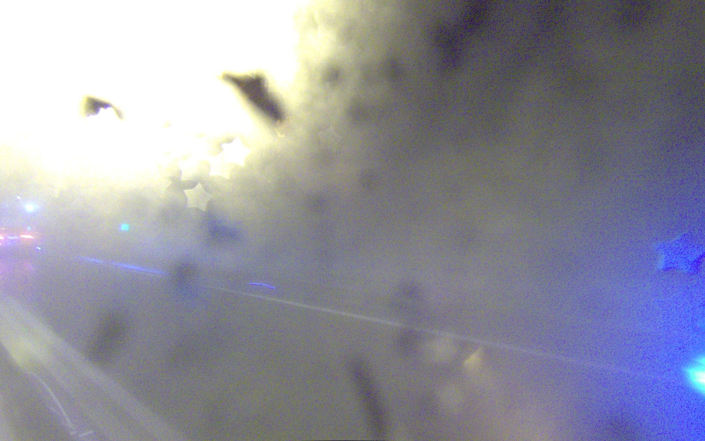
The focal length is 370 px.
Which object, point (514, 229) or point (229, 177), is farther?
point (229, 177)

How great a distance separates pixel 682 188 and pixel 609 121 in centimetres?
120

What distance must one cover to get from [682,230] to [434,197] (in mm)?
3490

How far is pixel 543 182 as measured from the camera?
570cm

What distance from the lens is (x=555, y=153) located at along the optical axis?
5.59 meters

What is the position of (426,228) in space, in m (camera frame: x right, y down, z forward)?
(1.51, 0.17, 6.99)

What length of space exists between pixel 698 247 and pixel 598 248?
1026mm

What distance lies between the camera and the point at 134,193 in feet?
54.5

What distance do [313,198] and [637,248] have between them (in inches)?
249

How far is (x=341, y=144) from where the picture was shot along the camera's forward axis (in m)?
8.35

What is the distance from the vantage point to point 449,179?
22.0 ft

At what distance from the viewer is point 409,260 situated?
7.15m

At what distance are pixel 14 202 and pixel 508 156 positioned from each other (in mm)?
48436

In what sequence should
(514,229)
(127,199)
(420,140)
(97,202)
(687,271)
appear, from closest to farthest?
(687,271) → (514,229) → (420,140) → (127,199) → (97,202)

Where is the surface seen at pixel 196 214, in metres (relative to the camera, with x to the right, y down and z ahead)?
(-5.37, -0.17, 13.04)

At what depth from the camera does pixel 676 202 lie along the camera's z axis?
4678mm

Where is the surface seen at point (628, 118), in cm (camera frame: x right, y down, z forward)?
(380, -133, 495)

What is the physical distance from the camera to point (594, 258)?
17.1 feet

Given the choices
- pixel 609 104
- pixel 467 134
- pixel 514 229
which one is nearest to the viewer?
pixel 609 104

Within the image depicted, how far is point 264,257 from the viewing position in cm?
1022

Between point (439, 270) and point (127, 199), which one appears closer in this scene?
point (439, 270)

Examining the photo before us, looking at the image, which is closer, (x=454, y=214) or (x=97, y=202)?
(x=454, y=214)

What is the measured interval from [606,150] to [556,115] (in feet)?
2.77
